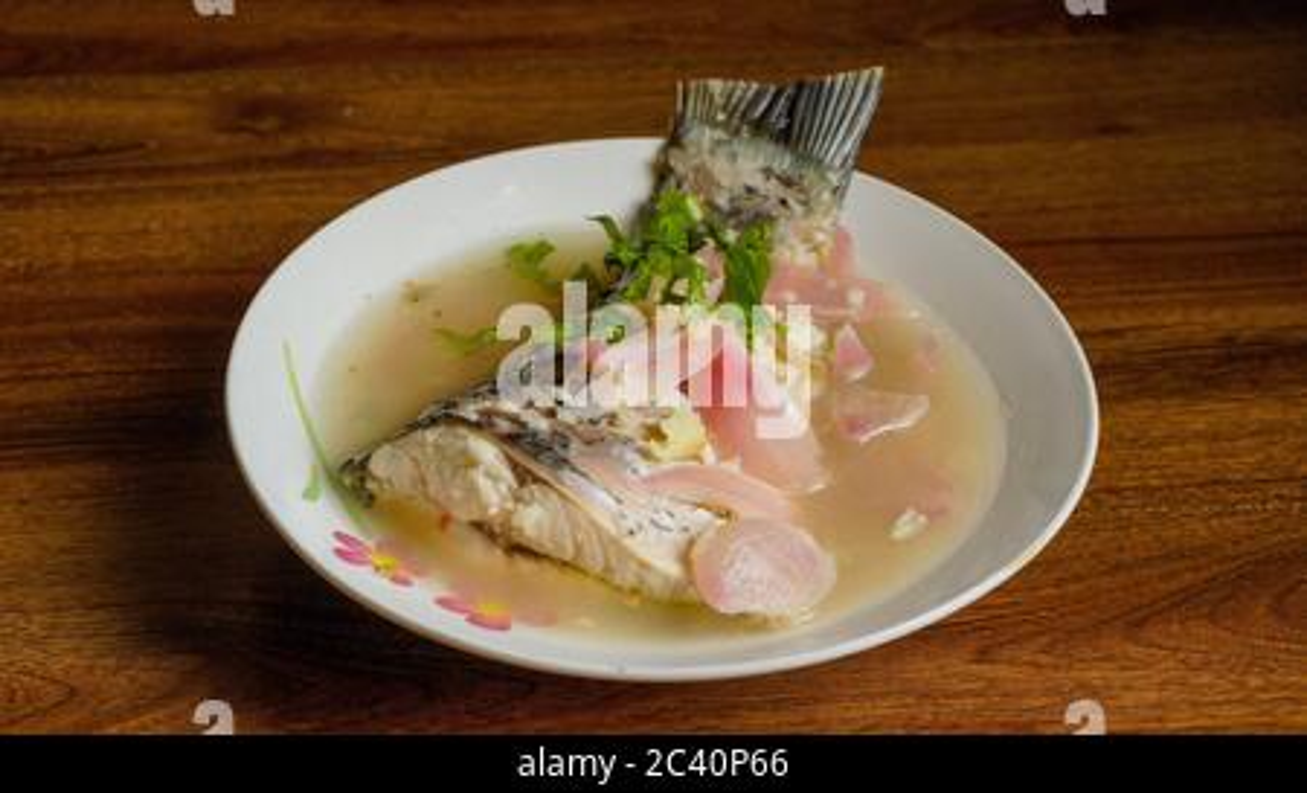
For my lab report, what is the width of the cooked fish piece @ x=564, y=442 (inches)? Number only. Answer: 3.7
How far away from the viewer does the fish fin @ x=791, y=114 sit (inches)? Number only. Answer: 27.2
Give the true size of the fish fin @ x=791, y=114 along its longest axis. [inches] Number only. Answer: 2.2
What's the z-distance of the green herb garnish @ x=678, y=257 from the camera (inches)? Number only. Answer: 25.1
